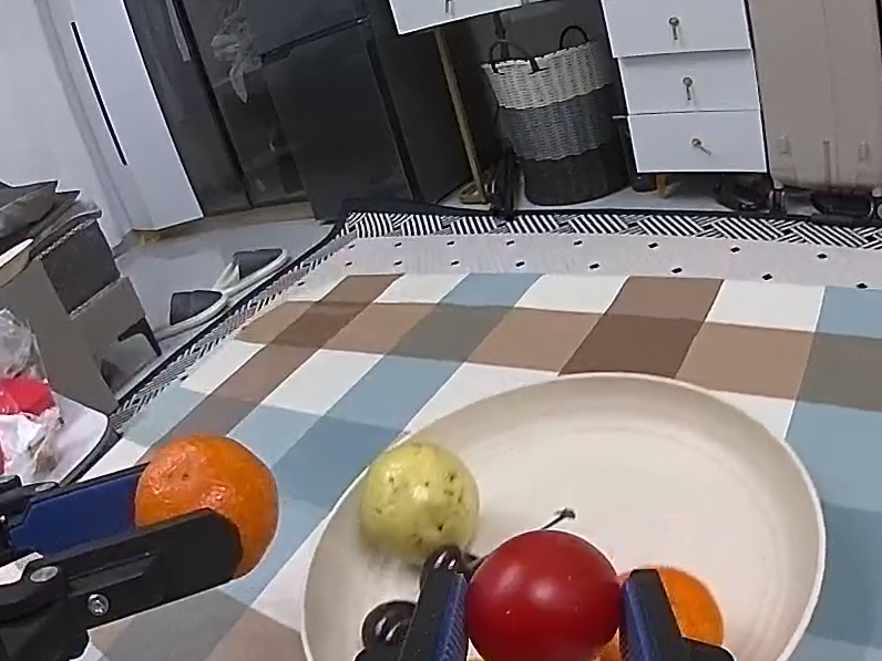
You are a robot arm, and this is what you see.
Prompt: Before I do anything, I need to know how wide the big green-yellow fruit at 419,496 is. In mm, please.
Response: 51 millimeters

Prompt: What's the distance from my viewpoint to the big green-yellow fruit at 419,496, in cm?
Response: 28.2 centimeters

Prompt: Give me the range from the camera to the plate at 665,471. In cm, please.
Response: 32.1 centimeters

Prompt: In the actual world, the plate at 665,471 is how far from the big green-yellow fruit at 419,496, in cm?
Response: 11.7 centimeters

